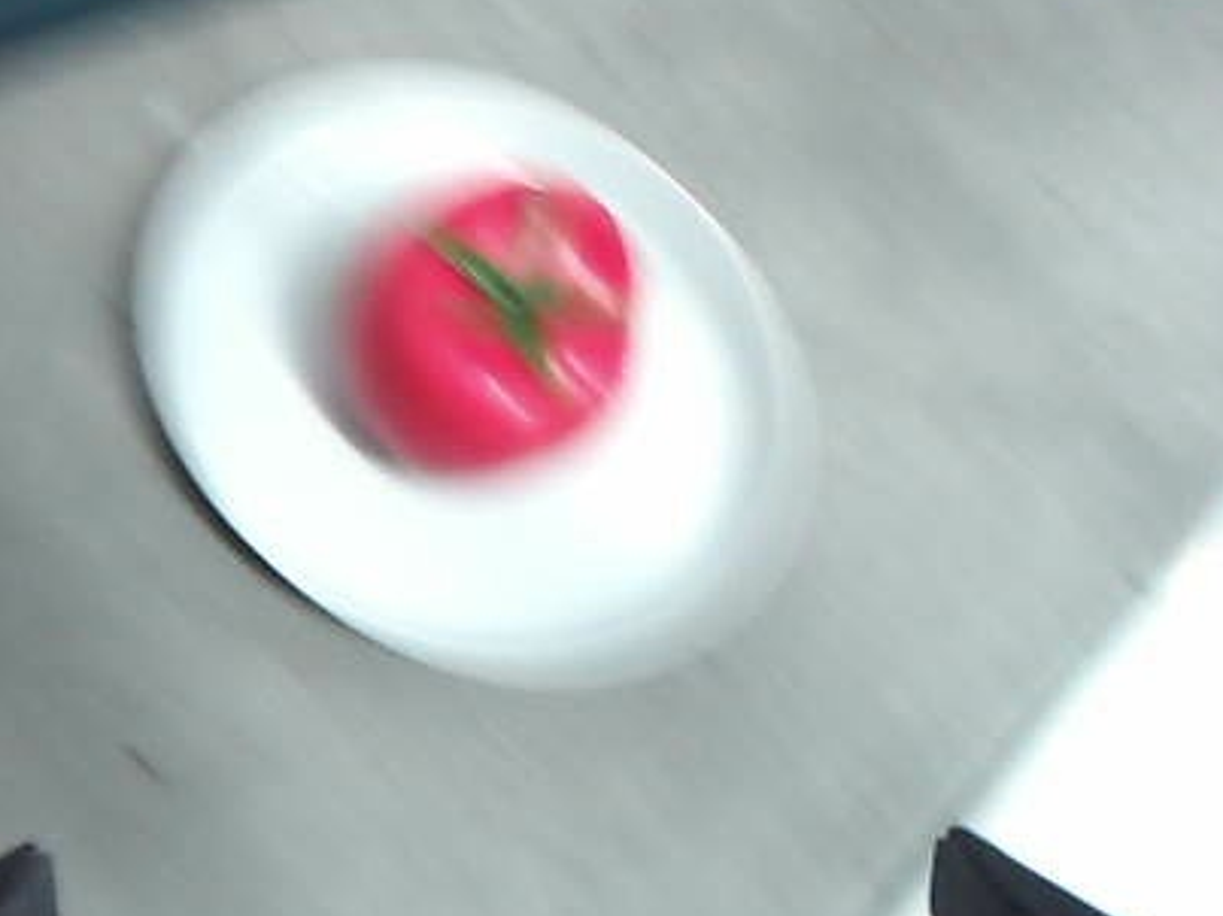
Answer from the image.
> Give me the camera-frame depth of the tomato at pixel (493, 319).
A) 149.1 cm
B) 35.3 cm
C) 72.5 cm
B)
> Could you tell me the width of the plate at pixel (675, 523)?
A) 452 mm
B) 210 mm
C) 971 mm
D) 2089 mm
B)
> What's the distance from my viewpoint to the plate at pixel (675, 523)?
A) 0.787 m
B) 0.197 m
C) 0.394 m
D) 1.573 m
C)
